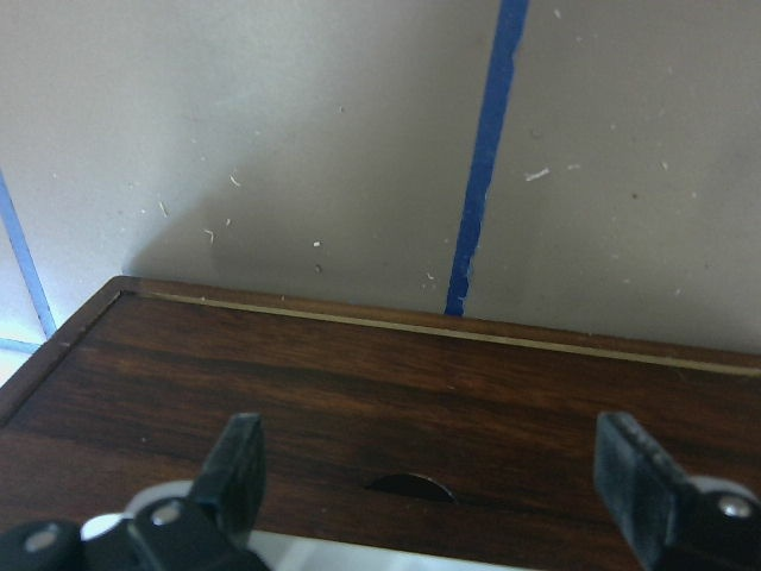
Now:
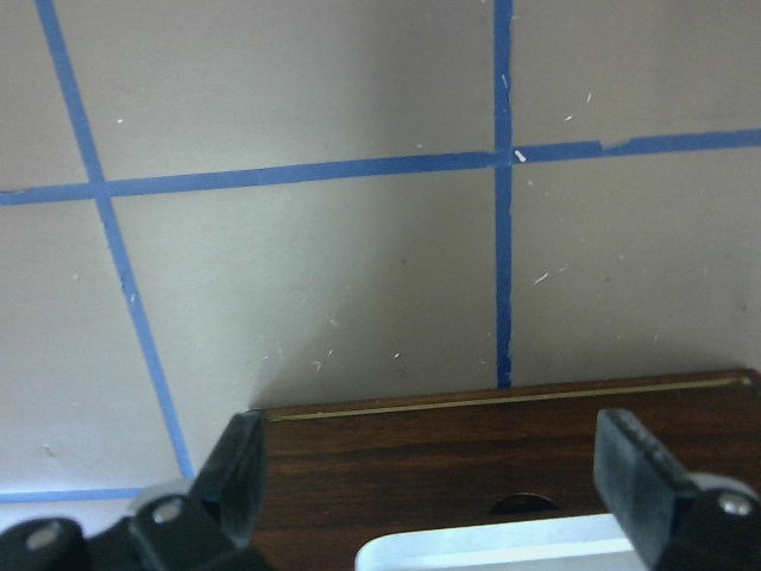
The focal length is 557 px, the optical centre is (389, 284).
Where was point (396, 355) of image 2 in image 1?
[317, 243]
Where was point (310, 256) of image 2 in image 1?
[203, 73]
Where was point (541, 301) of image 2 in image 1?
[528, 209]
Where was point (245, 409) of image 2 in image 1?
[118, 273]
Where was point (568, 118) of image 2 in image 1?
out of view
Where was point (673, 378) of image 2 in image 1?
[685, 353]
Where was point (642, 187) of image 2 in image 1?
[729, 57]
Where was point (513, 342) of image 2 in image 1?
[476, 258]
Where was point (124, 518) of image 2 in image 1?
on the gripper
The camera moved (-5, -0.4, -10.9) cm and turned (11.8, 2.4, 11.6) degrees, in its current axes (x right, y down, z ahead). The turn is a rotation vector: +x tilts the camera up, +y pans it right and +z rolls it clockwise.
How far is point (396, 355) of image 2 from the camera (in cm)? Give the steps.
In image 1: (317, 243)
Lens distortion: small
Without the rotation = (317, 243) rotated by (-11.8, -2.4, -11.6) degrees = (297, 376)
Disparity in x = 297 - 396 = -99 px
Pixels from centre = 297 - 389 = -92 px
Depth = (focal length * move right - pixels from centre * move ahead) / disparity = (557 * (-5) - (-92) * (-10.9)) / (-99) = (-2785 - 1002.8) / (-99) = -3787.8 / (-99) = 38.3 cm
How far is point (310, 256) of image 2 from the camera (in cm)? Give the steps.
In image 1: (203, 73)
Lens distortion: small
Without the rotation = (203, 73) rotated by (-11.8, -2.4, -11.6) degrees = (160, 235)
Disparity in x = 160 - 310 = -150 px
Pixels from centre = 160 - 389 = -229 px
Depth = (focal length * move right - pixels from centre * move ahead) / disparity = (557 * (-5) - (-229) * (-10.9)) / (-150) = (-2785 - 2496.1) / (-150) = -5281.1 / (-150) = 35.2 cm
